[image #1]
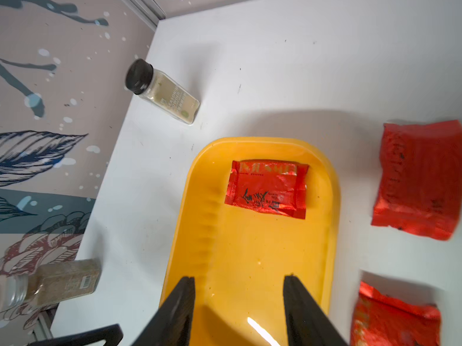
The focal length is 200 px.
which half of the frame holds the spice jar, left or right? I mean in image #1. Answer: Left.
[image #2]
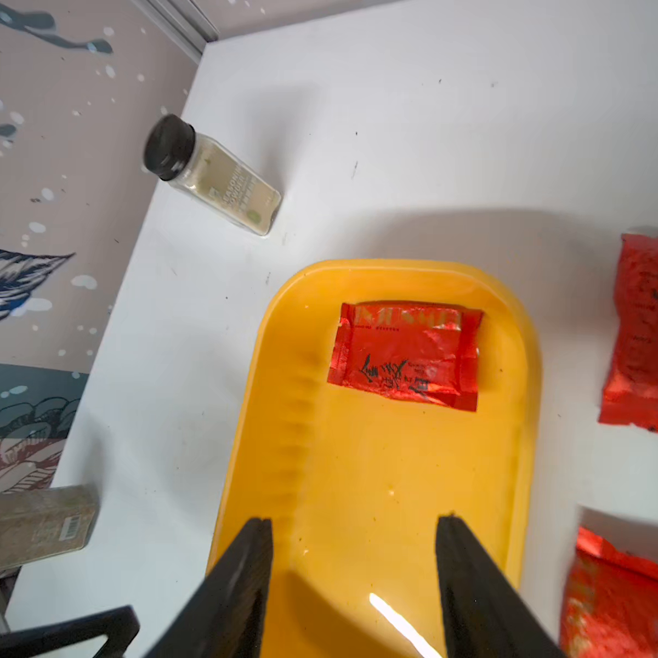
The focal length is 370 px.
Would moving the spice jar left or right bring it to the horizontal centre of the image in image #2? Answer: Right.
